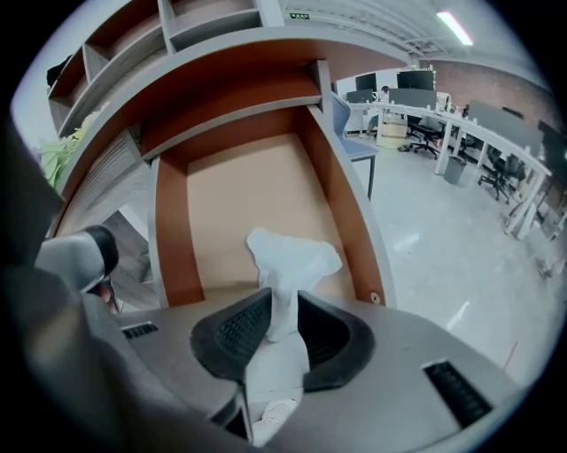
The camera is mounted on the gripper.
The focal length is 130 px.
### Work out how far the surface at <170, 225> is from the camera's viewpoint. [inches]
Around 4.5 inches.

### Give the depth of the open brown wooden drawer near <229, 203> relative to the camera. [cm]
About 15.7 centimetres.

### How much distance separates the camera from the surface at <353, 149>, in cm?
The camera is 70.4 centimetres from the surface at <353, 149>.

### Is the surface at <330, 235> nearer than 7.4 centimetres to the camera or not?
No

